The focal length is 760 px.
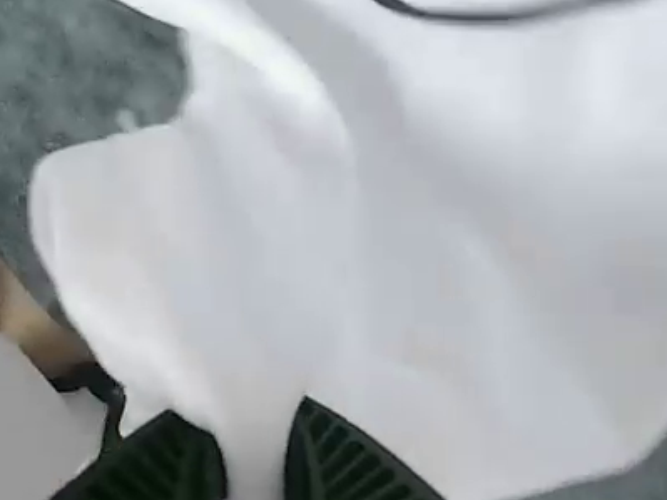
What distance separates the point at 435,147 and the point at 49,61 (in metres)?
0.092

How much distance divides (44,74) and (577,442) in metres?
0.161

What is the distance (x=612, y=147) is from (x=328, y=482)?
0.102m

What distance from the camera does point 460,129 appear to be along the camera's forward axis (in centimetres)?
16.9

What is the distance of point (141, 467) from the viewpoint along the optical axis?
0.104 meters

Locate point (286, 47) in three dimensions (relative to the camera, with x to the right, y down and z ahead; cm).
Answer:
(-1.0, -4.3, 16.1)

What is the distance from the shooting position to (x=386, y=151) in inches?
6.68

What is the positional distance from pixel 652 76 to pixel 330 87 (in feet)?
0.216

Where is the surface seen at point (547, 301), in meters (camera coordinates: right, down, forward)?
(0.051, 0.012, 0.184)

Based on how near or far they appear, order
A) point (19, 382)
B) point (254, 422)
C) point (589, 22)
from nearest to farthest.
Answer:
point (254, 422) < point (589, 22) < point (19, 382)

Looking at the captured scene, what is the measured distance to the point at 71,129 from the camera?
0.185 m

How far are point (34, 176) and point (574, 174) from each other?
0.131 meters

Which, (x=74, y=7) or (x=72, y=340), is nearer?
(x=74, y=7)

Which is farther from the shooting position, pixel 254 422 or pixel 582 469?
pixel 582 469

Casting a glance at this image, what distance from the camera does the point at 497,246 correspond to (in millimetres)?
179

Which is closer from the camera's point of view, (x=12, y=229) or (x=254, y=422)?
(x=254, y=422)

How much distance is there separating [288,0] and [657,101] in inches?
3.12

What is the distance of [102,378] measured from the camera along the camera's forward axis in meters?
0.219

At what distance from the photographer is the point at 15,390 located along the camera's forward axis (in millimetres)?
195

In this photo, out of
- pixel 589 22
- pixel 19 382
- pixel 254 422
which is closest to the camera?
pixel 254 422

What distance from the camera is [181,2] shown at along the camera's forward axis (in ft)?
0.520

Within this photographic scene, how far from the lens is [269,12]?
0.523 ft

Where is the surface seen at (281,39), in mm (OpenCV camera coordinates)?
(-11, -44, 161)
